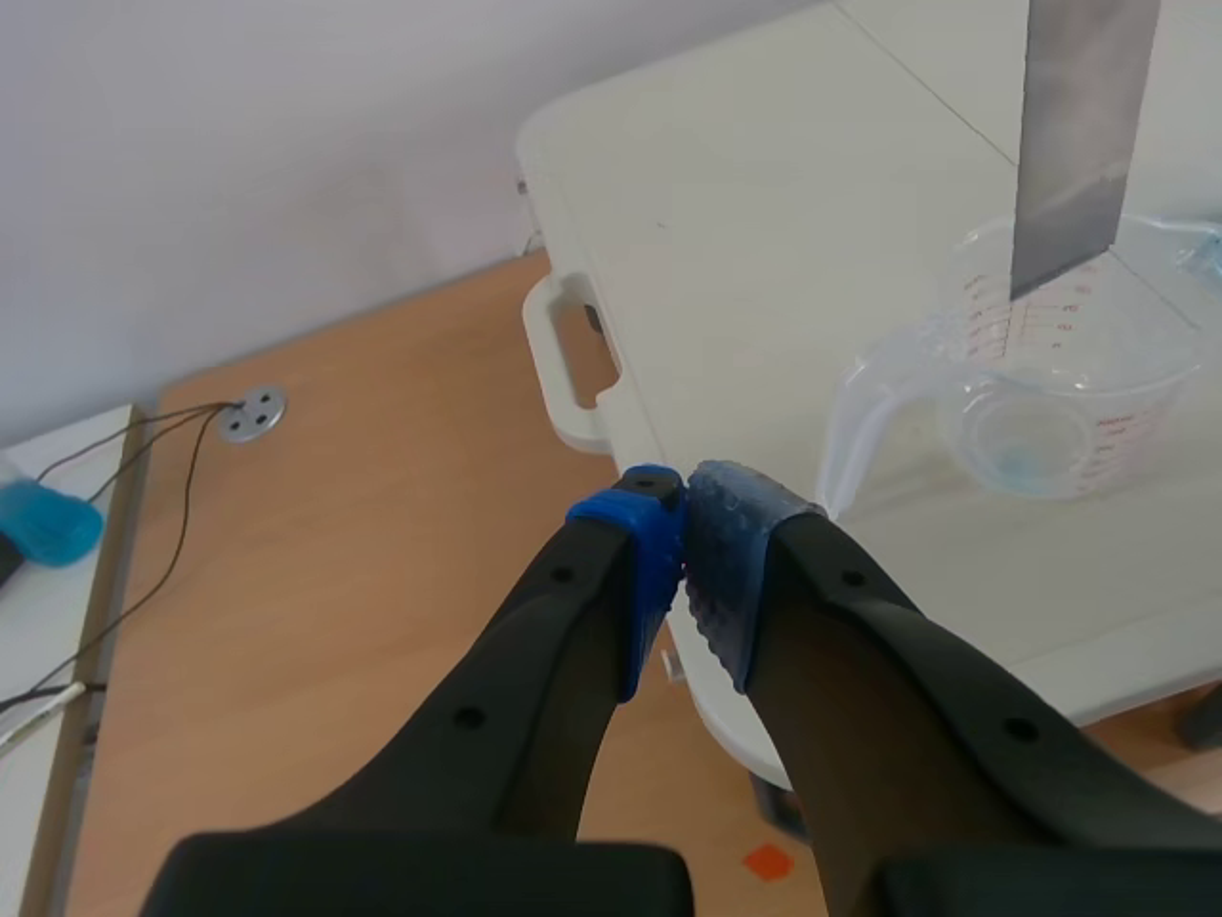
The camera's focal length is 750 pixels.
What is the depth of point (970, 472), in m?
0.320
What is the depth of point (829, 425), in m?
0.292
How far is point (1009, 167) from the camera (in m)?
0.426
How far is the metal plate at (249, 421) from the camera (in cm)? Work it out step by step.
Physical size ≈ 7.4 cm
Edge pixels: (224, 439), (282, 392)
Size in pixels = √((282 − 224)² + (439 − 392)²) = 75 px
Distance from the camera = focal length × physical size ÷ size in pixels = 750 × 7.4 ÷ 75 = 74.0 cm
